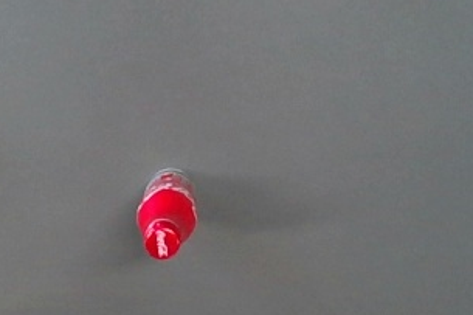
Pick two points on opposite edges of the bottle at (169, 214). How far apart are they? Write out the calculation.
Physical size ≈ 4.9 cm
Edges: (137, 214), (196, 214)
Apparent size = 196 - 137 = 59 px
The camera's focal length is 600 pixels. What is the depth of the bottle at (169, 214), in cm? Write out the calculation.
Depth = focal length × physical size / apparent size = 600 × 4.9 / 59 = 49.8 cm
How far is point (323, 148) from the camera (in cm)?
59.6
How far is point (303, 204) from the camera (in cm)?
60.8
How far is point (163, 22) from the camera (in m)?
0.574
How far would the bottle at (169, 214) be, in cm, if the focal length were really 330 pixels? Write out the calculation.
Depth = focal length × physical size / apparent size = 330 × 4.9 / 59 = 27.4 cm
